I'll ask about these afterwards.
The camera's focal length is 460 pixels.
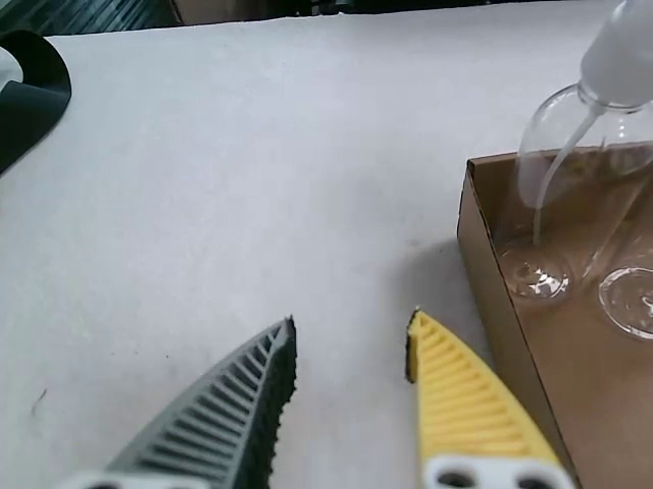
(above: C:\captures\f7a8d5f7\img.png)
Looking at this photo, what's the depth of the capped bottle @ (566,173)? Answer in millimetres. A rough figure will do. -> Roughly 162 mm
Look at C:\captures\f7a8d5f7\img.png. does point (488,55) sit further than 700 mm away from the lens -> No
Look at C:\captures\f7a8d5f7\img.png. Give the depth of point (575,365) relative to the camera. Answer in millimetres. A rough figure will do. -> Roughly 201 mm
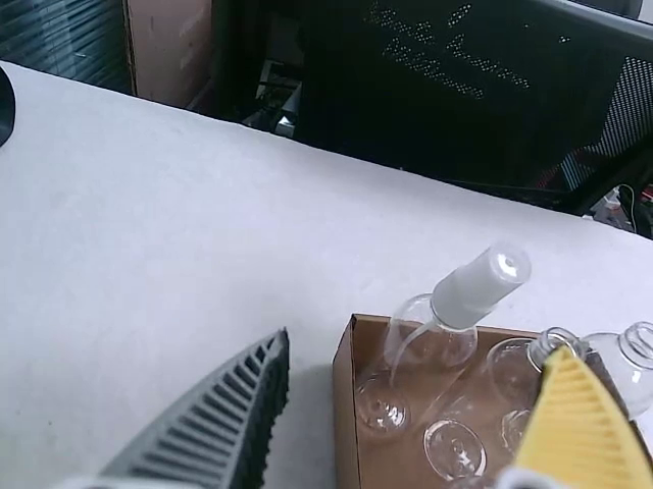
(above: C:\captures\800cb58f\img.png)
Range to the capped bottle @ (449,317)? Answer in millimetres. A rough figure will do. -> Roughly 204 mm
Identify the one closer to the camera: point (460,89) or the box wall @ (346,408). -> The box wall @ (346,408)
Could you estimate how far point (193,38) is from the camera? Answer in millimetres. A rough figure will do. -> Roughly 1412 mm
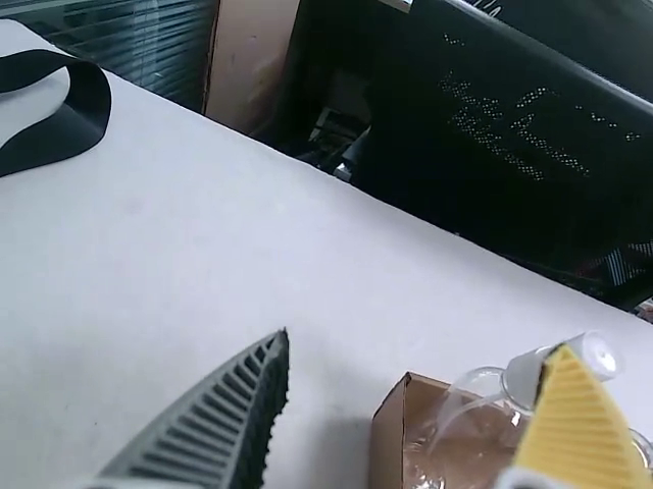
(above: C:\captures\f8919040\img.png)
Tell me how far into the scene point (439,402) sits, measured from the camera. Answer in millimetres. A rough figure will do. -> Roughly 233 mm
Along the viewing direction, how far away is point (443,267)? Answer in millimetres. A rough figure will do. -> Roughly 450 mm
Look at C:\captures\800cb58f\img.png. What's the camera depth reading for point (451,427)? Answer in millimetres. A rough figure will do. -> Roughly 281 mm
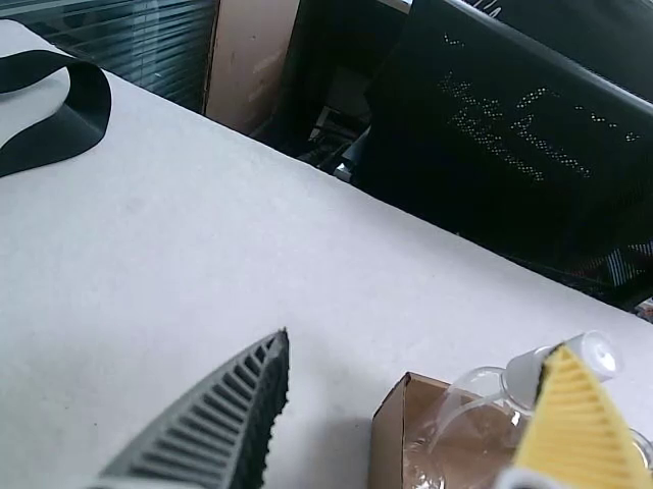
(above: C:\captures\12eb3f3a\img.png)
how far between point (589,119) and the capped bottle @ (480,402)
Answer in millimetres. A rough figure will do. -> Roughly 390 mm
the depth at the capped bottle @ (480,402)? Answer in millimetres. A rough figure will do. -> Roughly 211 mm
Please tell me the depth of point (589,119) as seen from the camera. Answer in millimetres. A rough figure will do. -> Roughly 477 mm
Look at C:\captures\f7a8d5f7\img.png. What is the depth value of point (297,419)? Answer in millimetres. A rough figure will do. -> Roughly 203 mm
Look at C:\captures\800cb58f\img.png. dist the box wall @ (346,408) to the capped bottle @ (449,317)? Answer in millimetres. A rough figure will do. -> Roughly 82 mm
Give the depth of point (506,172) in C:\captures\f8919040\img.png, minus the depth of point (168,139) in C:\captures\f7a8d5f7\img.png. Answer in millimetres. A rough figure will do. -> 239 mm
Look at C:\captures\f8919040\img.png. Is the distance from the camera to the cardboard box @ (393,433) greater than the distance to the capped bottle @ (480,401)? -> Yes
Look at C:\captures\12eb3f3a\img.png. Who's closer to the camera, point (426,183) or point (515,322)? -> Point (515,322)
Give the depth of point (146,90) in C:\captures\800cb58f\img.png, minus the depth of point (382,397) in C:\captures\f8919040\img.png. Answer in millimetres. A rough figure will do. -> 902 mm
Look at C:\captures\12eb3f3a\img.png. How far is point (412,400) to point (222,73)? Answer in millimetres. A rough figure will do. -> Roughly 1149 mm
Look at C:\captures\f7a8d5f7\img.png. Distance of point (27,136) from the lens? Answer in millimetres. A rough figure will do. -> Roughly 353 mm
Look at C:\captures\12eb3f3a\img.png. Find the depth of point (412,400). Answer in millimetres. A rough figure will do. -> Roughly 262 mm
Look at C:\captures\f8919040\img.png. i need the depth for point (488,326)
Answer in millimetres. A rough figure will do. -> Roughly 407 mm
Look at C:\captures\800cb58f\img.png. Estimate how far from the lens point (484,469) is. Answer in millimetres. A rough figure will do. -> Roughly 266 mm
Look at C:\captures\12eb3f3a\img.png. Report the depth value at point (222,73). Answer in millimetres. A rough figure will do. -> Roughly 1220 mm
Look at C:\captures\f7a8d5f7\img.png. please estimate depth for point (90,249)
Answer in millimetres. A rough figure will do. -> Roughly 281 mm
